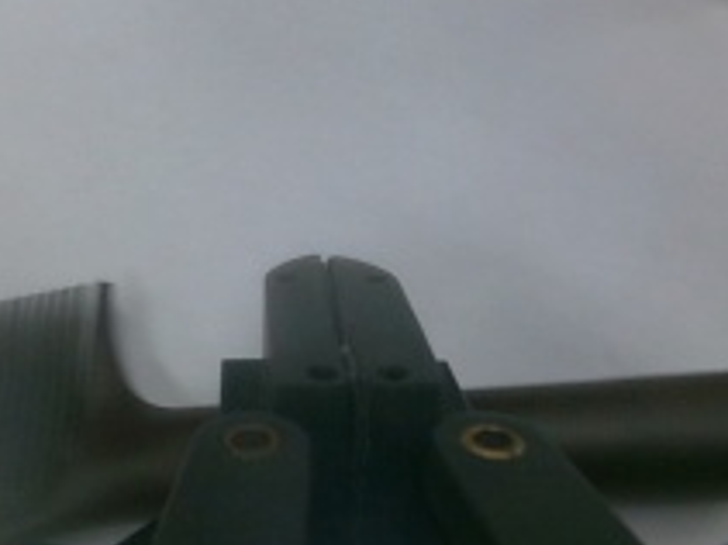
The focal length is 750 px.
farther one between the point at 502,429 and the point at 15,267	The point at 15,267
lens-to-point at 163,39 distance	16.9cm
the point at 364,139 distance from the point at 502,429	9.2cm
the point at 602,177 z-depth	14.8cm
the point at 364,139 distance from viewpoint	15.5cm
